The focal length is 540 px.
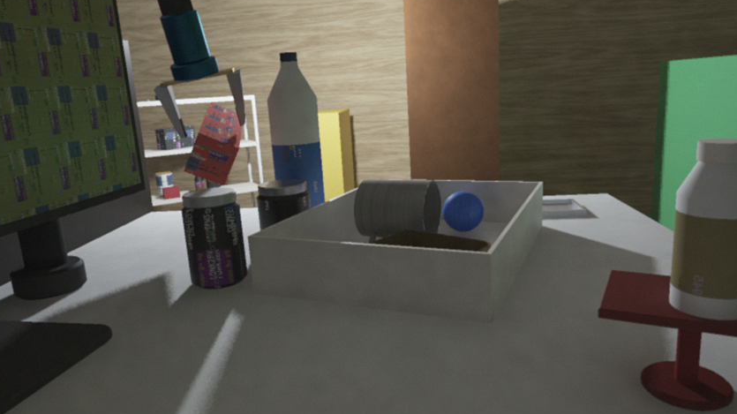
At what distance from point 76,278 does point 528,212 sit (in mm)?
626

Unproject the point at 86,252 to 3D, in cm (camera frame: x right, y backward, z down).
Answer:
(-47.7, -92.3, 7.6)

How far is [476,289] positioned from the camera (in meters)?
0.558

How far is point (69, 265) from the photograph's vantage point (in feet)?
2.402

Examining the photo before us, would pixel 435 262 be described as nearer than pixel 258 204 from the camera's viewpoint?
Yes

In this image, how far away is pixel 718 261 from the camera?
1.180ft

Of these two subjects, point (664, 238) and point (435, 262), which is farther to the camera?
point (664, 238)

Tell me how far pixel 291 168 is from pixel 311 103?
0.382 ft

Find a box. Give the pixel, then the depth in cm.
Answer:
(215,145), 87.0 cm

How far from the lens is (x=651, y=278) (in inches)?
17.63

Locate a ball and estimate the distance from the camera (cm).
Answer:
[462, 211], 85.8 cm

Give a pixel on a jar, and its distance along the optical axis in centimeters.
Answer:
(214, 237), 68.8 centimeters

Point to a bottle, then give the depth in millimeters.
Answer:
(717, 233), 356 millimeters

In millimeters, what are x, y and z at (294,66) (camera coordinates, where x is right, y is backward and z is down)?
(-128, -940, -243)

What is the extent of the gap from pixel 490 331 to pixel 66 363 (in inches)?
16.10

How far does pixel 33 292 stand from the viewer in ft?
2.309

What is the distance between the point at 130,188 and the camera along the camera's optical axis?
2.412 ft

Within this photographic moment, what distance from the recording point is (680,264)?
0.381m

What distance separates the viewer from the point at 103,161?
0.685 m

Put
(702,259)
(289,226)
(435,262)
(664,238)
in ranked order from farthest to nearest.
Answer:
(664,238) > (289,226) > (435,262) > (702,259)

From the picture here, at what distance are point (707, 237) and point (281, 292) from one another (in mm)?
461
